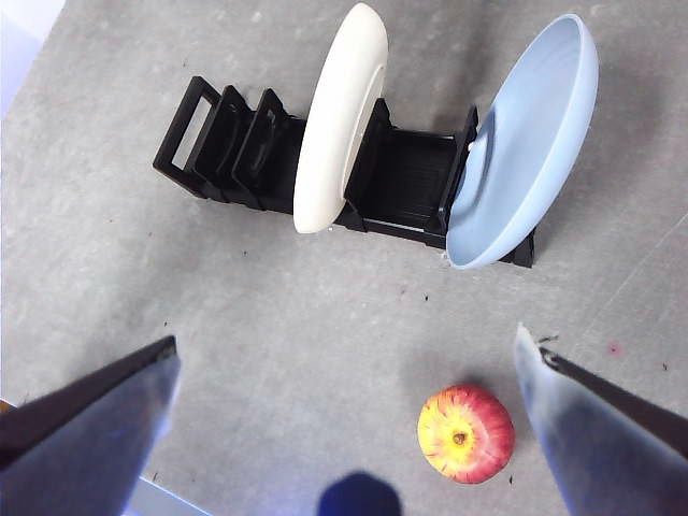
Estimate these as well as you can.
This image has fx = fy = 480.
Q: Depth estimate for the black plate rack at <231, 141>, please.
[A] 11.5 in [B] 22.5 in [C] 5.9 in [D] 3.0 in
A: B
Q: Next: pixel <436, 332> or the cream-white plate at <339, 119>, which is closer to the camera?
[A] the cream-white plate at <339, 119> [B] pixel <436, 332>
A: A
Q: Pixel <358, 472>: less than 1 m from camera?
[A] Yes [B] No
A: A
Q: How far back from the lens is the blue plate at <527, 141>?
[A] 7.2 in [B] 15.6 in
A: B
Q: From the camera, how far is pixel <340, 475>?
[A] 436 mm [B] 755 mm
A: A
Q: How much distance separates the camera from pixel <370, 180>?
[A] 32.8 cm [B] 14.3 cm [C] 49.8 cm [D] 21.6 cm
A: C
